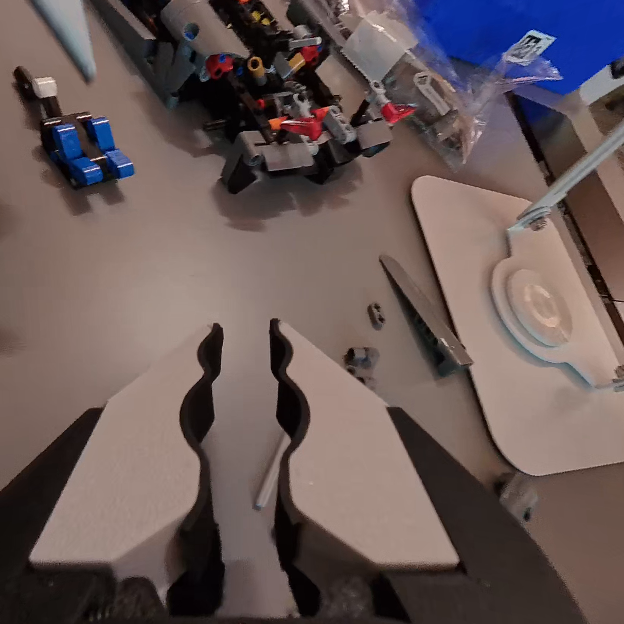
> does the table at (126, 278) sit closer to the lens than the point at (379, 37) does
yes
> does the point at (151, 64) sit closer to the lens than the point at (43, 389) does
no
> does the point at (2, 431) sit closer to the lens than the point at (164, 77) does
yes
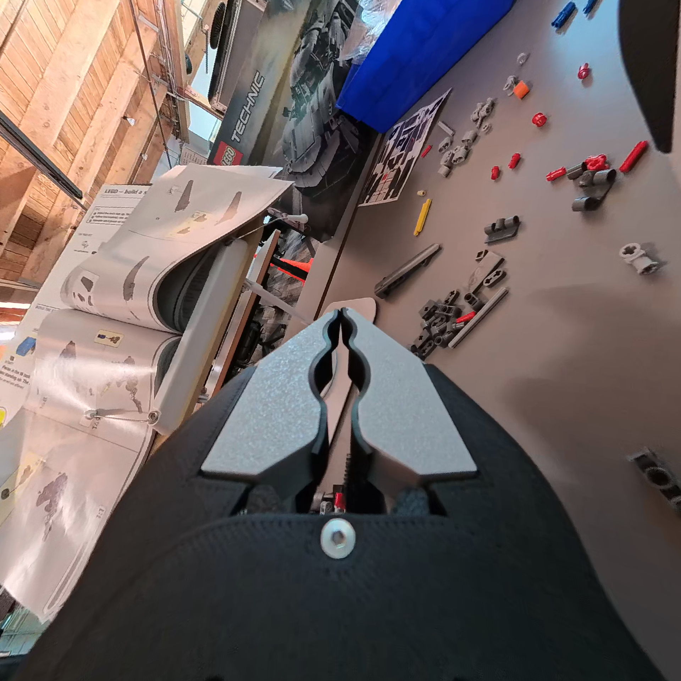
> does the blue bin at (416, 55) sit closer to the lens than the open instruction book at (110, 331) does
no
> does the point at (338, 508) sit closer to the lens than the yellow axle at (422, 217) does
yes
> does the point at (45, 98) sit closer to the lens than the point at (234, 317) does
no
